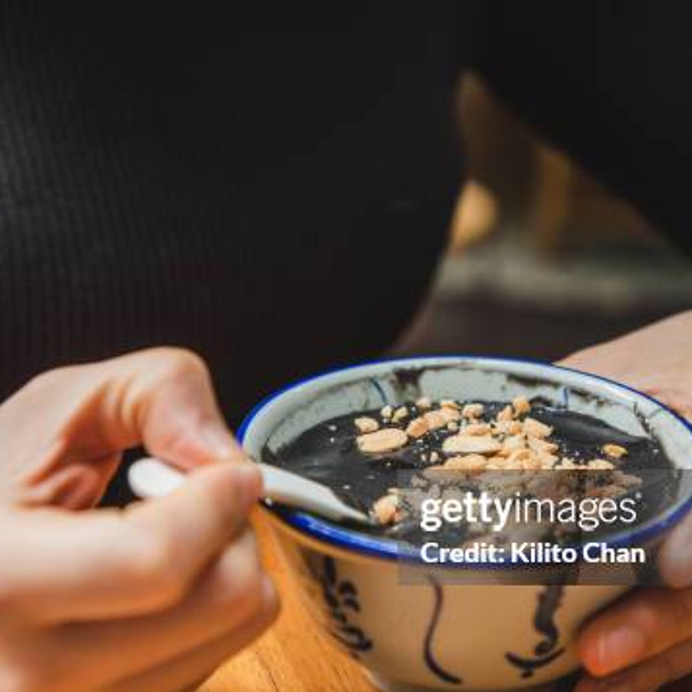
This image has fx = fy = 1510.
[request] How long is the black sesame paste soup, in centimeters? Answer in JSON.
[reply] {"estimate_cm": 10.9}
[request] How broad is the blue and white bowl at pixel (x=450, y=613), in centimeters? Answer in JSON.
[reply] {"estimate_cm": 9.9}
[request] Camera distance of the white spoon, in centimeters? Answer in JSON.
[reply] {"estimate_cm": 36.4}
